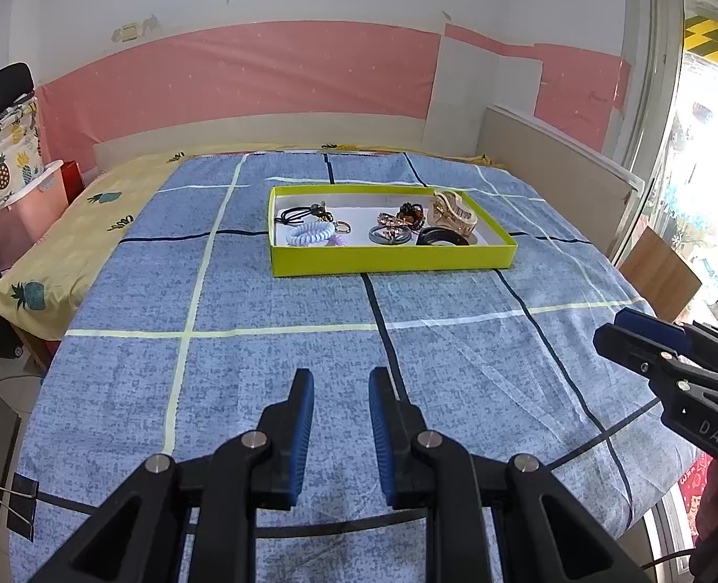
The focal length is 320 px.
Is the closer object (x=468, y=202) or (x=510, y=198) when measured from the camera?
(x=468, y=202)

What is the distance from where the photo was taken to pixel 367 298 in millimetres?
293

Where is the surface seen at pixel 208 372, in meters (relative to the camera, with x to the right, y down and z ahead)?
(-0.110, 0.060, 0.211)

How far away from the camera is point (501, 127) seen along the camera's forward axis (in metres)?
1.26

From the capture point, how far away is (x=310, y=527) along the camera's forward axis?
0.14m

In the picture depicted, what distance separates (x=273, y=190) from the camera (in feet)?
1.25

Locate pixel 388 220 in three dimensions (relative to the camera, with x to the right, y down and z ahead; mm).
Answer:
(36, -87, 389)

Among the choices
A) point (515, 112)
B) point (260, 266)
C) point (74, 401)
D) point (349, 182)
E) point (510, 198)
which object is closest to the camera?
point (74, 401)

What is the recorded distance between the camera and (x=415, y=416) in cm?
9.0

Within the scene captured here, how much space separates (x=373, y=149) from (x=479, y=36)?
2.755 ft

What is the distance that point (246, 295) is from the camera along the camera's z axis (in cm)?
27.7

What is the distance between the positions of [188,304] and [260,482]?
0.24 metres

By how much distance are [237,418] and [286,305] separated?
0.11m

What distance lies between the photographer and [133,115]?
1.10m

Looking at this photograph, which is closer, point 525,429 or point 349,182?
point 525,429

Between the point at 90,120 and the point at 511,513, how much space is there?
1.95m

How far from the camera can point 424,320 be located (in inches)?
10.95

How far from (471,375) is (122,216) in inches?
44.38

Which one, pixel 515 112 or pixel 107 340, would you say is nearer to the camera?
pixel 107 340

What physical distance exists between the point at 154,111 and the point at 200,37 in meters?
0.42

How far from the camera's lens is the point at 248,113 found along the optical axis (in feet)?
4.13

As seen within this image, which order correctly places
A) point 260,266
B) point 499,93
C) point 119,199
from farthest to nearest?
point 499,93 > point 119,199 > point 260,266

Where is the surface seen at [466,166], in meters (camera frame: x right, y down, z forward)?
(0.233, -0.266, 0.625)
